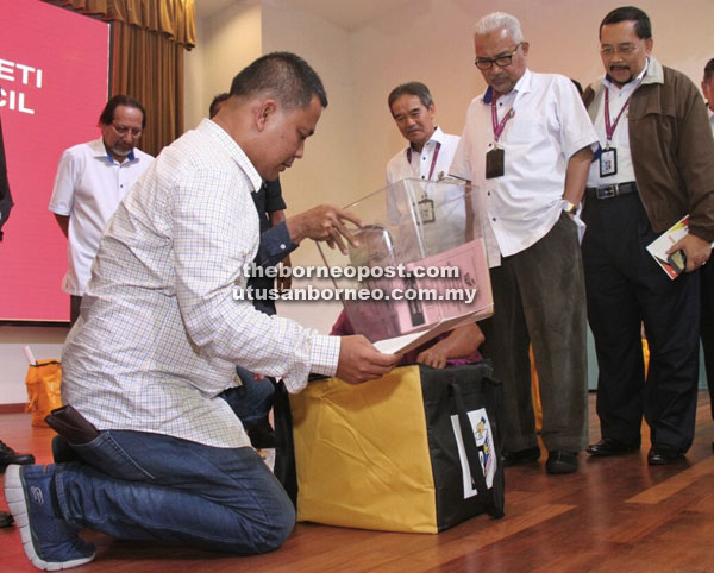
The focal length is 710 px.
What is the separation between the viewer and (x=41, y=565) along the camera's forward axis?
1.27 m

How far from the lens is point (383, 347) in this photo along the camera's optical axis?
1.42 m

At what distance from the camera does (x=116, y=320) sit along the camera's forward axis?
4.34 feet

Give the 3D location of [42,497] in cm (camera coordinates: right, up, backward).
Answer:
(-57, -39, -129)

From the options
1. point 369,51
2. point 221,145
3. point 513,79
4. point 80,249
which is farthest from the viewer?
point 369,51

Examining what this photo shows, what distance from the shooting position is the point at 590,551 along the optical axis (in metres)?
1.29

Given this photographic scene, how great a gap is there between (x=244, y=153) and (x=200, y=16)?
521cm

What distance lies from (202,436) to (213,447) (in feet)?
0.10

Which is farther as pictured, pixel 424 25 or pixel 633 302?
pixel 424 25

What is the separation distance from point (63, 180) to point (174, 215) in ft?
6.59

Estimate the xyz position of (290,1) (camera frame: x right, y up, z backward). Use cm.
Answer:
(-55, 237, -590)

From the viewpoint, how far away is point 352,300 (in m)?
1.65

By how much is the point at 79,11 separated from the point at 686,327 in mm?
4489

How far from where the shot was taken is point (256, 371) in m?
1.29

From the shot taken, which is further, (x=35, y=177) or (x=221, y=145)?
(x=35, y=177)

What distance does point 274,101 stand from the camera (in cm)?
142

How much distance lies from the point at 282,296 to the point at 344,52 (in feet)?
15.7

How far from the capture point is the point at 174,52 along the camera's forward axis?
544 cm

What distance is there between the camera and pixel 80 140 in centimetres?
489

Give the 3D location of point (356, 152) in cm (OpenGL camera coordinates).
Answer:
(-1, 122, -643)

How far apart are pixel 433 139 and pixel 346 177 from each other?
11.5 feet

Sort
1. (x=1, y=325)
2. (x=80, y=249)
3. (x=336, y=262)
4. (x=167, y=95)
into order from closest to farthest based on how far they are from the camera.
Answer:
(x=336, y=262) < (x=80, y=249) < (x=1, y=325) < (x=167, y=95)

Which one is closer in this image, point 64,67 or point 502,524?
point 502,524
